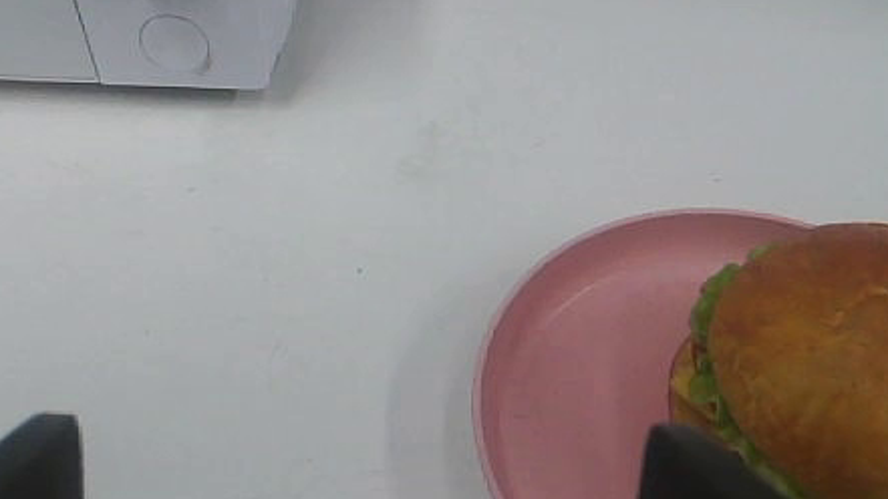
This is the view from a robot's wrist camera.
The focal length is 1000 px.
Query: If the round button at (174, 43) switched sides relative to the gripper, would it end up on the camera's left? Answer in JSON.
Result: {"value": "no"}
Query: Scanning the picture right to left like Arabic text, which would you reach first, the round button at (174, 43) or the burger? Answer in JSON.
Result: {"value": "the burger"}
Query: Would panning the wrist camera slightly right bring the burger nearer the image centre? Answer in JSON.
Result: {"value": "yes"}
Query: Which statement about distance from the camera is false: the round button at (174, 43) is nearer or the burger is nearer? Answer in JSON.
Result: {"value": "the round button is nearer"}
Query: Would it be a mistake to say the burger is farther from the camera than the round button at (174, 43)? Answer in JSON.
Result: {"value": "yes"}
